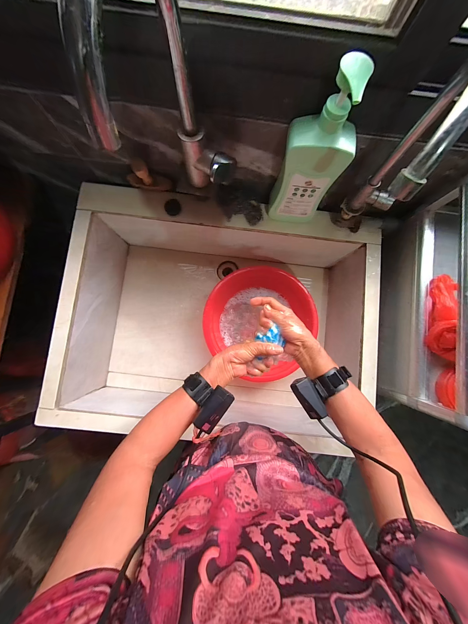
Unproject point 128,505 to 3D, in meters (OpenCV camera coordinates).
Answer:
(-0.119, 0.217, 0.246)

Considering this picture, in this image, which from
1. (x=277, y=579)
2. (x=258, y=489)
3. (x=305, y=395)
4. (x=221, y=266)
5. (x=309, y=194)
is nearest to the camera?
(x=277, y=579)

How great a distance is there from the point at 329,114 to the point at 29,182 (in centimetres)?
71.7

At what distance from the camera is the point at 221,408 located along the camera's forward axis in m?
0.34

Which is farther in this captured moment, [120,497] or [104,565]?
[120,497]

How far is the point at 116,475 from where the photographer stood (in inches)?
10.83

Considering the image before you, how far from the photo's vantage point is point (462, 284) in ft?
1.23

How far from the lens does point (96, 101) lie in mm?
170

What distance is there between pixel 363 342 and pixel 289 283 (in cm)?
24.4

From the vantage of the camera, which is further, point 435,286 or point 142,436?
point 435,286

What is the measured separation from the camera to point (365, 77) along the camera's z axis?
25.5cm

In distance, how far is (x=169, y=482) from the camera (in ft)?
1.06

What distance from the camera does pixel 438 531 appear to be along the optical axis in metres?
0.22

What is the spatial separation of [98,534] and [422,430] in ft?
6.65

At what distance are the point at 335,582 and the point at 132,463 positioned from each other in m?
0.25

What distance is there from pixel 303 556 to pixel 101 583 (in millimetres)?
176

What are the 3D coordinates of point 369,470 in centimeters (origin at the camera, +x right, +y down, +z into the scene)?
(20.0, 23.3, 32.2)

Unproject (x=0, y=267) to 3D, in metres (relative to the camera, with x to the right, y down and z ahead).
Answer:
(-0.510, -0.098, 0.478)

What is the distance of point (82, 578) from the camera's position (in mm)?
181

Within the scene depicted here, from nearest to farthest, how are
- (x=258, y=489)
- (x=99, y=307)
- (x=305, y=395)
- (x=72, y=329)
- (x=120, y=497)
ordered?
(x=120, y=497) → (x=258, y=489) → (x=305, y=395) → (x=72, y=329) → (x=99, y=307)

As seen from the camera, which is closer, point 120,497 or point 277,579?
point 277,579

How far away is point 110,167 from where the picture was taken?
522 mm

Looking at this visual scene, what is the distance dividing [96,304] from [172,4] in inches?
21.21
